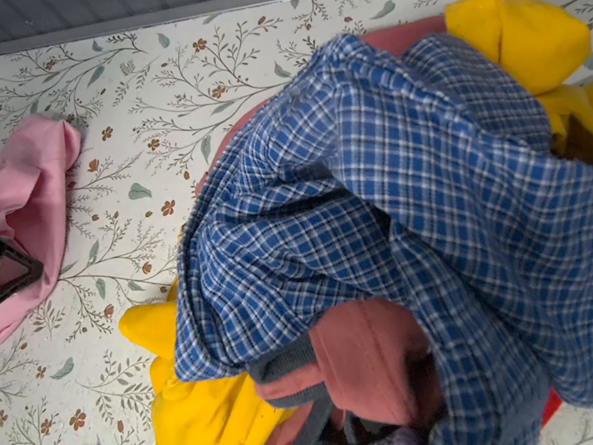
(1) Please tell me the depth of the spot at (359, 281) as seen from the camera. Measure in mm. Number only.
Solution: 161
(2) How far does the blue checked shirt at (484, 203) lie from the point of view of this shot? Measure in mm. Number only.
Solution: 139
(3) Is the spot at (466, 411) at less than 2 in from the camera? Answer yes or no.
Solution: no
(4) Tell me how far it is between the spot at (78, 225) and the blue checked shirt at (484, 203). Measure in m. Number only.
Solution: 0.450
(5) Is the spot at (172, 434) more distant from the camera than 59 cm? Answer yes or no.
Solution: no
